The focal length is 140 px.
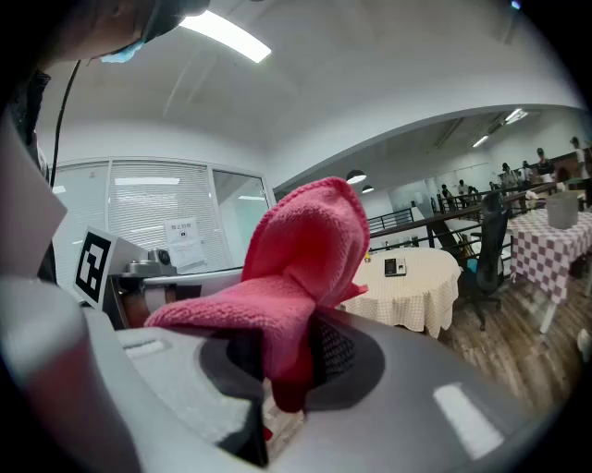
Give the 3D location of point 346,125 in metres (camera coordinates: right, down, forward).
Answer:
(0.778, -1.716, 1.795)

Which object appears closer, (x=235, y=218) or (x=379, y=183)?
(x=235, y=218)

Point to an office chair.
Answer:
[486,249]

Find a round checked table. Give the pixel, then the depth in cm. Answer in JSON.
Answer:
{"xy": [406, 295], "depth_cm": 69.4}

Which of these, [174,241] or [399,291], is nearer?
[399,291]

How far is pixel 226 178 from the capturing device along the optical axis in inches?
76.41

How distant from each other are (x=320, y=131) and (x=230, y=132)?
1.595m

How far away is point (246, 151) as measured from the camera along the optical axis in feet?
7.511

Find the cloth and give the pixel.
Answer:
(305, 249)

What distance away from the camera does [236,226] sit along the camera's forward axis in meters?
1.986

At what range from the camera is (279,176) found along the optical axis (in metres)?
2.584

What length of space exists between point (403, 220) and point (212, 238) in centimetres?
901.0

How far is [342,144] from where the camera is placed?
1863 mm

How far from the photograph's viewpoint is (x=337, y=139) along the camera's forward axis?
1902 mm

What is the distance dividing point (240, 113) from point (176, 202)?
2.338m

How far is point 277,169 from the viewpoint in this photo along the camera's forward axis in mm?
2621

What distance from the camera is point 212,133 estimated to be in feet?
5.821

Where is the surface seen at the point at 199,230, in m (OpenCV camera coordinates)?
(-1.168, -0.046, 1.478)

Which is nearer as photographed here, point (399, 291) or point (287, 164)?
point (399, 291)

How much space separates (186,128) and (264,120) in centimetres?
177.2
